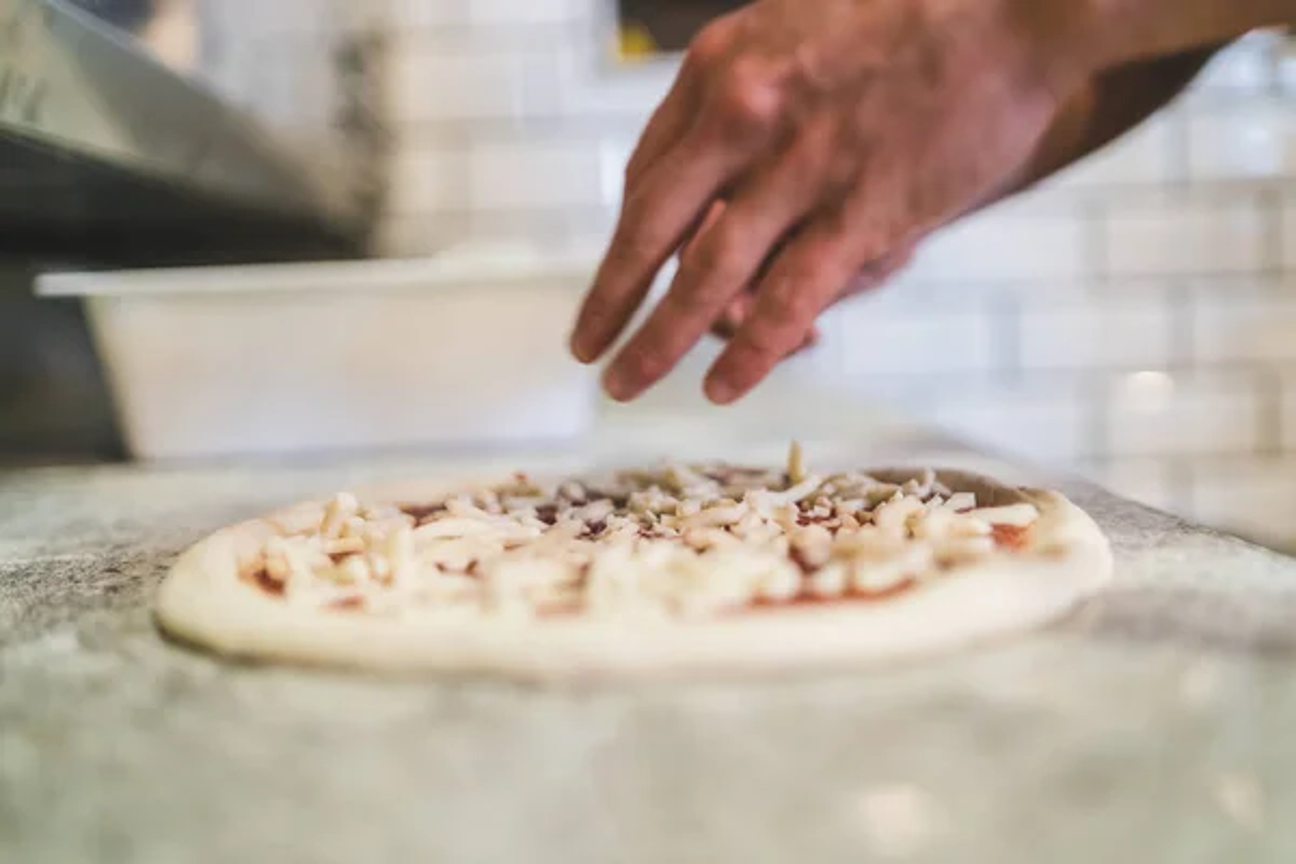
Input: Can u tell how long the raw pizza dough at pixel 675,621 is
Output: I make the raw pizza dough at pixel 675,621 about 28.8 centimetres.
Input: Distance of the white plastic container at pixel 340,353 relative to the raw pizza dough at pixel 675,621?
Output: That's roughly 43.6 centimetres.
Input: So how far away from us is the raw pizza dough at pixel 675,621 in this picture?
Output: Approximately 55.3 centimetres.
